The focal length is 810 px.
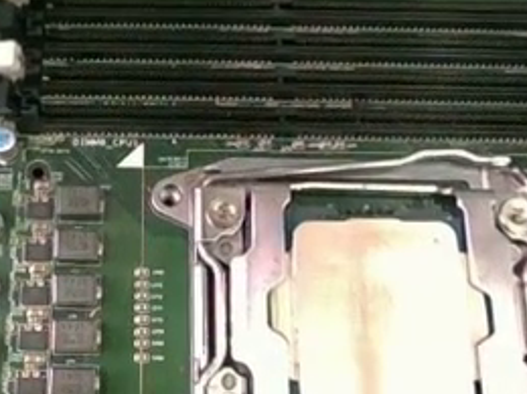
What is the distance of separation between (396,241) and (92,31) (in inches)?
3.53

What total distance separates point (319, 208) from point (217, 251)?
27 millimetres

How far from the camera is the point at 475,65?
0.215 m

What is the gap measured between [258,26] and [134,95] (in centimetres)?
3.7

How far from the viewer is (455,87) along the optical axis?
0.689 feet

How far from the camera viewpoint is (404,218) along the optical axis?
199 mm

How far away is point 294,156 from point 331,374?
0.173ft

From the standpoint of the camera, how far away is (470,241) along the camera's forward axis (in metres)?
0.197

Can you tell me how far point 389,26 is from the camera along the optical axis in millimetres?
213

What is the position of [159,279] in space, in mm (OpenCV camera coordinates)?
(-25, 19, 189)

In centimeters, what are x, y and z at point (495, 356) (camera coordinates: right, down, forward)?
(5.0, 3.5, 19.1)

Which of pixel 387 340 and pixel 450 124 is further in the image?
pixel 450 124

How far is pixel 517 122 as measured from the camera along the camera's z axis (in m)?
0.211

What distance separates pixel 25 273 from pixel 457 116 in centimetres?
11.3

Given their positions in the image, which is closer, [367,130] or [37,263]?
[37,263]

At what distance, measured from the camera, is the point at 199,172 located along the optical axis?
0.196 meters

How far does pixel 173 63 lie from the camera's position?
20.2 cm

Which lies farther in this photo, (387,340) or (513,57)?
(513,57)

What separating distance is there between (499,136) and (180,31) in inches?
3.29

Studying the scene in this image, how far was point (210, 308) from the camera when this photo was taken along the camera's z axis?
0.610 ft

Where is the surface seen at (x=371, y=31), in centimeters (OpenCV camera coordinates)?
(2.8, -4.3, 21.3)
